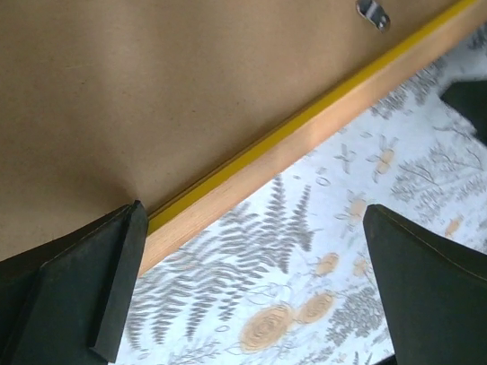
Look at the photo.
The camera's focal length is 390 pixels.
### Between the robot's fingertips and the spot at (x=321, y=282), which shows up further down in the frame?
the spot at (x=321, y=282)

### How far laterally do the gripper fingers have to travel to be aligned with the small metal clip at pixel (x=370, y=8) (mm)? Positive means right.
50

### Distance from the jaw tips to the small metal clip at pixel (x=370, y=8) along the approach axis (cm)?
8

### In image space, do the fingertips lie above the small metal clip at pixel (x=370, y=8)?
no

